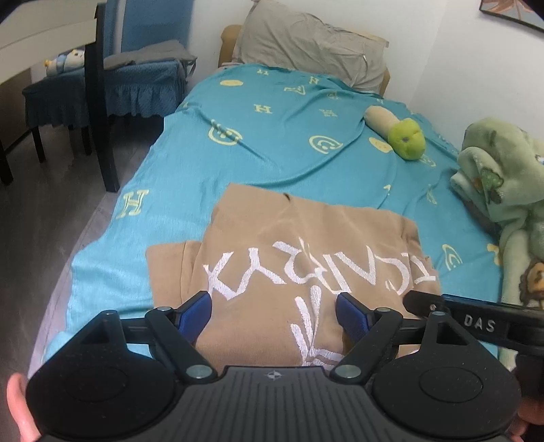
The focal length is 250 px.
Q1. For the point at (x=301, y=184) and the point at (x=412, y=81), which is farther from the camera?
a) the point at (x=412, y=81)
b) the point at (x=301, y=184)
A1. a

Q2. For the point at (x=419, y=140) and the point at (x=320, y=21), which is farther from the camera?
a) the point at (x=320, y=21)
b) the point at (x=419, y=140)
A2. a

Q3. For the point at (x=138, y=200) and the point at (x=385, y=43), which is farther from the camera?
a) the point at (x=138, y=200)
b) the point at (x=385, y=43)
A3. b

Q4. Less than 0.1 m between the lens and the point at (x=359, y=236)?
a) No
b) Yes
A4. a

